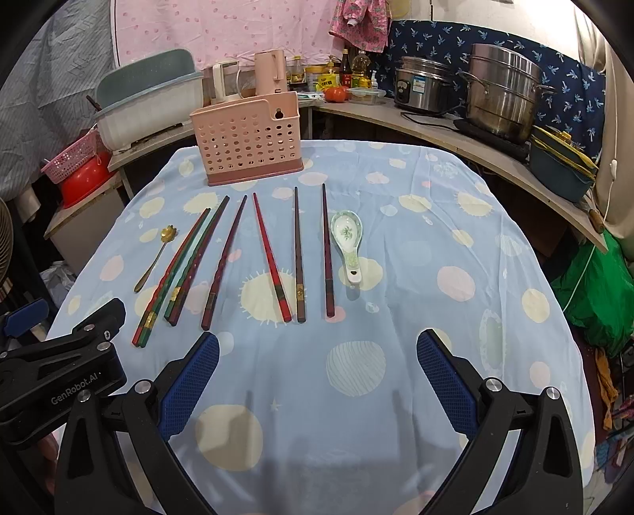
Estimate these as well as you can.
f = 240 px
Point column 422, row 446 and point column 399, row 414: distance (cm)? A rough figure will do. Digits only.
3

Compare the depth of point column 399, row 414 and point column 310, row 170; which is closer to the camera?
point column 399, row 414

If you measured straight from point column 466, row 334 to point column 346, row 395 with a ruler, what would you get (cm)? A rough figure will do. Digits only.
12

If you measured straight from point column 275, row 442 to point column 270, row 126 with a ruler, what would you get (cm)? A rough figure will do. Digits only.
42

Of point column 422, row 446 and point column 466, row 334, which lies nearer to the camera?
point column 422, row 446

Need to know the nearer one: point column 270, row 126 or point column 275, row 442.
point column 275, row 442

